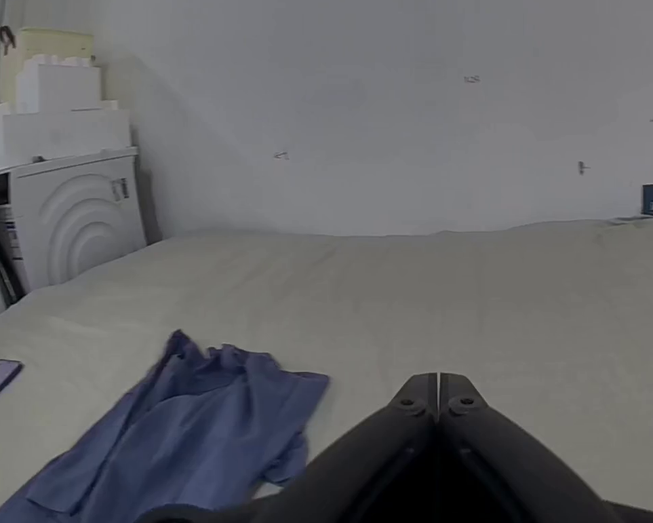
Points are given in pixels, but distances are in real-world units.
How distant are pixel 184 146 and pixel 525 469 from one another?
1543 mm

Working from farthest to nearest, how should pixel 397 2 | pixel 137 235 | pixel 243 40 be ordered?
pixel 137 235
pixel 243 40
pixel 397 2

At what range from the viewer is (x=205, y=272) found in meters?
0.942

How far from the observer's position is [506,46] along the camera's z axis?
0.926m

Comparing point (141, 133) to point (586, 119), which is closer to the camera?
point (586, 119)

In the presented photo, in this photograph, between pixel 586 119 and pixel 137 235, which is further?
pixel 137 235

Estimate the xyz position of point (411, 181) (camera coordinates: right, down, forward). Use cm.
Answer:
(26.0, -24.9, 115.8)

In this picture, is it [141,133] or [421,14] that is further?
[141,133]

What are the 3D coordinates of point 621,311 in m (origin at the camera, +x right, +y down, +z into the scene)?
(0.458, 0.096, 0.483)

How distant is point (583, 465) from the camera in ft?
0.894

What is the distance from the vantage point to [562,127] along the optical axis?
944 mm

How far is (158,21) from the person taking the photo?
1292 millimetres

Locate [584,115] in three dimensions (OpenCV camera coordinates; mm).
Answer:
(760, -435, 906)

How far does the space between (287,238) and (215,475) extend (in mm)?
930

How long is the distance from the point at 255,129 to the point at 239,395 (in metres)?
1.053

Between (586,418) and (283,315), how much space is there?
501 millimetres

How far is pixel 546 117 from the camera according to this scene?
95.2 centimetres

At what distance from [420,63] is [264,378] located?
996 millimetres

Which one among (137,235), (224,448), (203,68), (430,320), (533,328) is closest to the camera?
(224,448)

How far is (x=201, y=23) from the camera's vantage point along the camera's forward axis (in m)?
1.232

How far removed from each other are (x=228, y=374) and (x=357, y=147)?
87.4 cm

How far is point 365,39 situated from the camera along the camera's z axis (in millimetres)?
1061

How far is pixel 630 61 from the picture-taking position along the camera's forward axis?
0.793 m
